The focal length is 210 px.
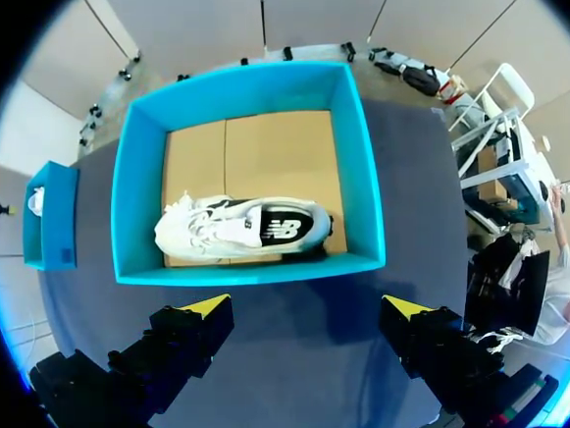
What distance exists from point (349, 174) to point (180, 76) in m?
1.61

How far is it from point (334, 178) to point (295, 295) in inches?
8.80

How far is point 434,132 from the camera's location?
380 millimetres

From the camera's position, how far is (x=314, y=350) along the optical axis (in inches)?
13.06

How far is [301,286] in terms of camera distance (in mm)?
347

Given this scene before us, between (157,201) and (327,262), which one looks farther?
(157,201)

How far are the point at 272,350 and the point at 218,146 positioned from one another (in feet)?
1.34

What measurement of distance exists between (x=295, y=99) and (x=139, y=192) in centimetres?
32.7

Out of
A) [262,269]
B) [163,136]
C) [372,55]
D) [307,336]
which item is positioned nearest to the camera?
[262,269]

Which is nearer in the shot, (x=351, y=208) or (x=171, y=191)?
(x=351, y=208)

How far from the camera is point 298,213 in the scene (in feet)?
1.02

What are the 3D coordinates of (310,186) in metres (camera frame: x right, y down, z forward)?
(0.045, -0.050, 0.365)

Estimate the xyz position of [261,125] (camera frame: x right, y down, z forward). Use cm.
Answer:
(-4.9, -17.5, 38.0)

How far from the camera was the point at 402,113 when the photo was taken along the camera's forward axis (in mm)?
387

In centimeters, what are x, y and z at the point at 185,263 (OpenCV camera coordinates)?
(-19.0, 9.1, 35.3)

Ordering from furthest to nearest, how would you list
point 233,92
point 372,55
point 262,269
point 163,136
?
1. point 372,55
2. point 163,136
3. point 233,92
4. point 262,269

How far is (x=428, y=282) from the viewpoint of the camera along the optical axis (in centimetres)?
33.9

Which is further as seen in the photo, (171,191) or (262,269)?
(171,191)

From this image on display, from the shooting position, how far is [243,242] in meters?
0.25

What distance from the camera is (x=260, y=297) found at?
34.7cm

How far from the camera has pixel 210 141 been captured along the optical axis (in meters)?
0.38

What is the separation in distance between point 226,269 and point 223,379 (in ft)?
0.92

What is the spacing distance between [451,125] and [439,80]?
1.528ft
